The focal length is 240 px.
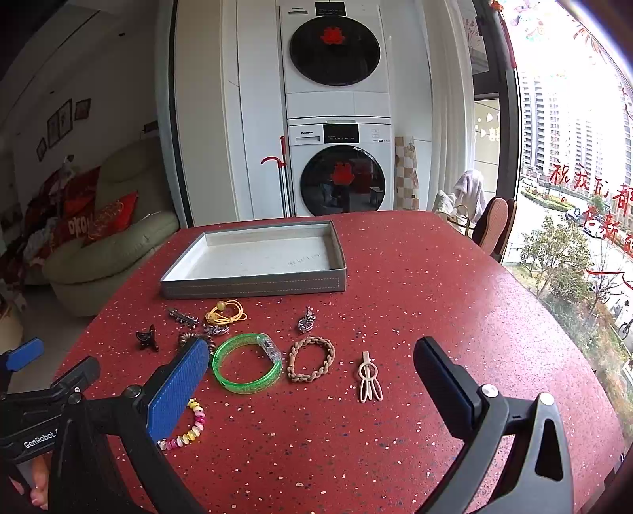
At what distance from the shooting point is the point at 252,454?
154mm

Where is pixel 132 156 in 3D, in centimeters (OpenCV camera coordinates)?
(-128.0, -81.7, 126.7)

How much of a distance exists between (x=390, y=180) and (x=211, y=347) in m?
1.381

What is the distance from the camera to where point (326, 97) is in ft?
3.579

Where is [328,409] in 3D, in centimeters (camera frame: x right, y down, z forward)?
(1.7, 12.5, 19.3)

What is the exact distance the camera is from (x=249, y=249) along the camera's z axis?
0.490 metres

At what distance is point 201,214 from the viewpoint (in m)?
1.165

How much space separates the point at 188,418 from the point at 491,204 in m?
0.995

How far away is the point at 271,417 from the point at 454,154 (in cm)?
132.1

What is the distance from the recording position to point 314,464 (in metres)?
0.146

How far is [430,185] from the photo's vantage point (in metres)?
1.224

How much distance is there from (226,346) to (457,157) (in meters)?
1.284

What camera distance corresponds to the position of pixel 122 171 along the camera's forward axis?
1273 mm

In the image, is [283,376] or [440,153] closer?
[283,376]

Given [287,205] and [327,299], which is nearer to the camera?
[327,299]

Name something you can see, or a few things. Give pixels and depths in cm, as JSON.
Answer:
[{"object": "cream hair clip", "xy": [370, 377], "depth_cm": 21.5}, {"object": "bare tray", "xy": [253, 285], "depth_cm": 34.1}]

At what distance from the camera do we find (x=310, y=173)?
4.333 feet

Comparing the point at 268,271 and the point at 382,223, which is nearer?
the point at 268,271
